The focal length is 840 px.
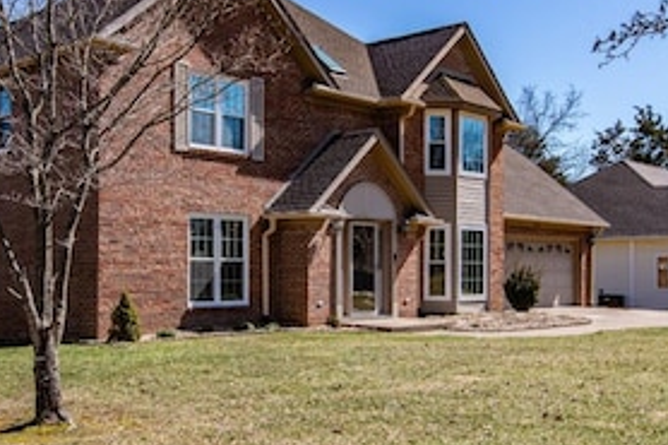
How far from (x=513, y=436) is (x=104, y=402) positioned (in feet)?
14.8

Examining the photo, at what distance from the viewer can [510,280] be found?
949 inches

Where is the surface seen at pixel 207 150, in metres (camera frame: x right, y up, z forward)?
(-2.63, 1.49, 17.38)

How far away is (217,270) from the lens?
58.3 feet

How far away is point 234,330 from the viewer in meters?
17.6

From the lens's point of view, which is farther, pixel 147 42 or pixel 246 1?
pixel 246 1

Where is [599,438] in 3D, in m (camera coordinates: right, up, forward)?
(2.42, -1.98, 7.72)

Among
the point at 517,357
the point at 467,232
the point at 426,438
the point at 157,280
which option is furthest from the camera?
the point at 467,232

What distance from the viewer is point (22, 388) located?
34.2 feet

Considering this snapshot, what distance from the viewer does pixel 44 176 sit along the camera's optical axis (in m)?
7.79

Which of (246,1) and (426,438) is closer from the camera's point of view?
(426,438)

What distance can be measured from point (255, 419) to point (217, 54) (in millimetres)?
10420

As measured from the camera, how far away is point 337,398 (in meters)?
9.71

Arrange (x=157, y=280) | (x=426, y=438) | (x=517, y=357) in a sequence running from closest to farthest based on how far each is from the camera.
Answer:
(x=426, y=438) < (x=517, y=357) < (x=157, y=280)

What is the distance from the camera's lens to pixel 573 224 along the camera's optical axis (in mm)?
28302

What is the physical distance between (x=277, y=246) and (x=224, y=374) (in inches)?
291

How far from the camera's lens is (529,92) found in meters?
52.4

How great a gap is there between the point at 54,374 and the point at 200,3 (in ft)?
17.0

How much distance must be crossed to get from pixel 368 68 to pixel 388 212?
4.88m

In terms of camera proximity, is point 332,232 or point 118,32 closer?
point 118,32

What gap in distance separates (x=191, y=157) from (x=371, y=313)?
6.09m

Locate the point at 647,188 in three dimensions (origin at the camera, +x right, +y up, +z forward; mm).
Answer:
(13098, 1387, 35639)

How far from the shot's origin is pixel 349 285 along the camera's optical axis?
1975 cm
